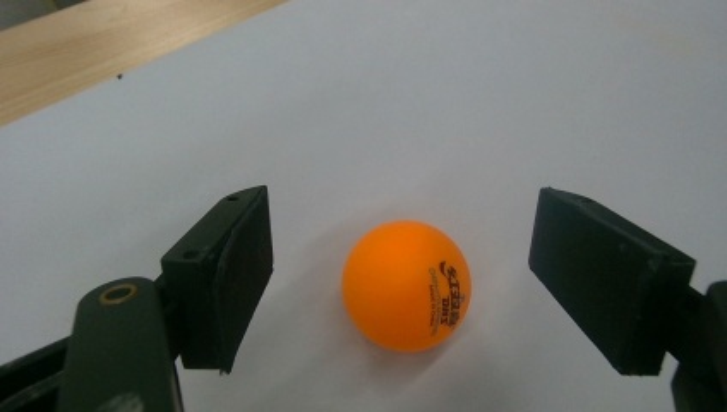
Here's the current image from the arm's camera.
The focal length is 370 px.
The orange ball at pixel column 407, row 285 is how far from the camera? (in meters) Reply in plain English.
Measured from the camera, the orange ball at pixel column 407, row 285 is 0.103 m away.

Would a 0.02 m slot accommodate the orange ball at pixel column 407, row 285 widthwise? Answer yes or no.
No.

